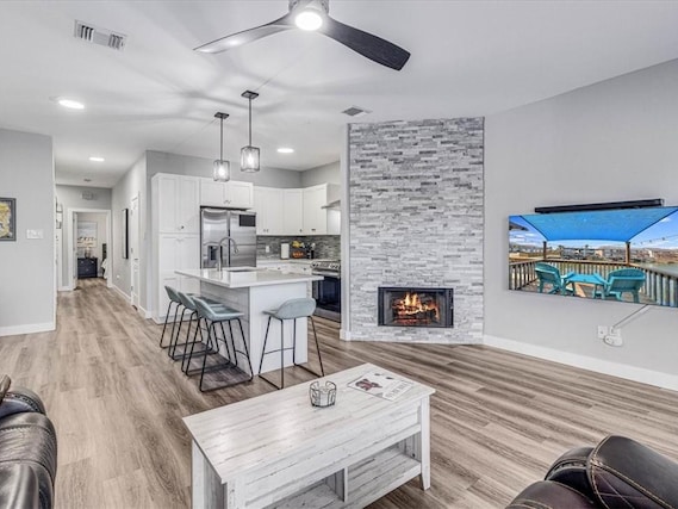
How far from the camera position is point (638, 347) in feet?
10.8

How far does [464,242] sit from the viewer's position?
177 inches

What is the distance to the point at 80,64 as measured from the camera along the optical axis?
304 centimetres

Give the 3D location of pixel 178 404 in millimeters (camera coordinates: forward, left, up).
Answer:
(2842, 1236, -1153)

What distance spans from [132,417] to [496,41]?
380cm

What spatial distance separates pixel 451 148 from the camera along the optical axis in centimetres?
451

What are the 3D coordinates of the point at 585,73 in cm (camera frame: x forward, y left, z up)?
(329, -217, 159)

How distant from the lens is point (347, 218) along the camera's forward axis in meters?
4.75

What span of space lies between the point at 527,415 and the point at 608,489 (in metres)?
2.13

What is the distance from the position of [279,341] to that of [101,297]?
631cm

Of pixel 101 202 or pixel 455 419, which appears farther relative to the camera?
pixel 101 202

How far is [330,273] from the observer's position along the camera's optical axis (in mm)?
5925

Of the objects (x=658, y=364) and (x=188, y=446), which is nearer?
(x=188, y=446)

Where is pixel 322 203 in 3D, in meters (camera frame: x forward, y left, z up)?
(6.63, 0.30, 0.91)

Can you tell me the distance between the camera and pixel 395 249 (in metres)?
4.64

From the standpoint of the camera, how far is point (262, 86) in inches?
138

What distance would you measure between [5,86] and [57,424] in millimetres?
3109

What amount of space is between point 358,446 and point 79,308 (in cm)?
708

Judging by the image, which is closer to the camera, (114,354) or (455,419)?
(455,419)

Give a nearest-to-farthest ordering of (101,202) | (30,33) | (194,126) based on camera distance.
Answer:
1. (30,33)
2. (194,126)
3. (101,202)

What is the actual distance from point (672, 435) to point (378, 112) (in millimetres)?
3765

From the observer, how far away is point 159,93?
365 centimetres

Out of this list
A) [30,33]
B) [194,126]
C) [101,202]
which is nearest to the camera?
[30,33]
